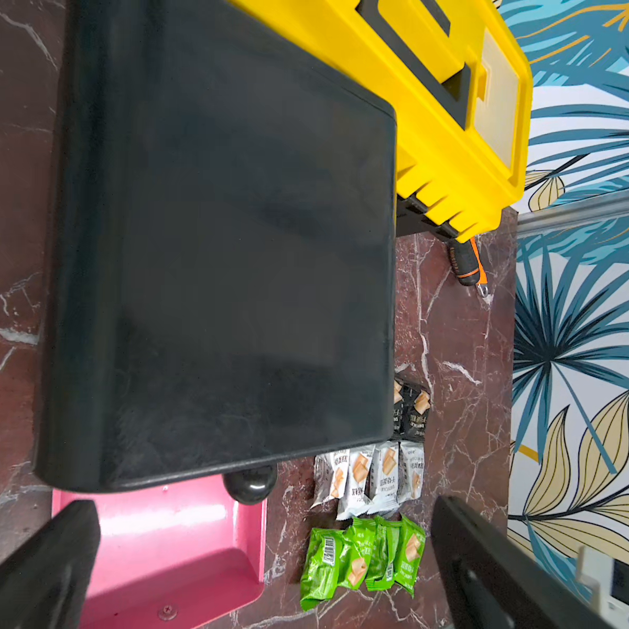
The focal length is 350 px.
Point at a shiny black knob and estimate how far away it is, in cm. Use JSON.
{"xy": [249, 486], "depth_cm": 18.3}
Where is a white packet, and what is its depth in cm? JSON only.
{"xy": [354, 503], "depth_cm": 41.9}
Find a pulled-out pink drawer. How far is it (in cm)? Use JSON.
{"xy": [179, 566], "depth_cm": 31.6}
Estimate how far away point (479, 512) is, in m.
0.621
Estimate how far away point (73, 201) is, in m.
0.136
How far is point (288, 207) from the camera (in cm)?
17.4
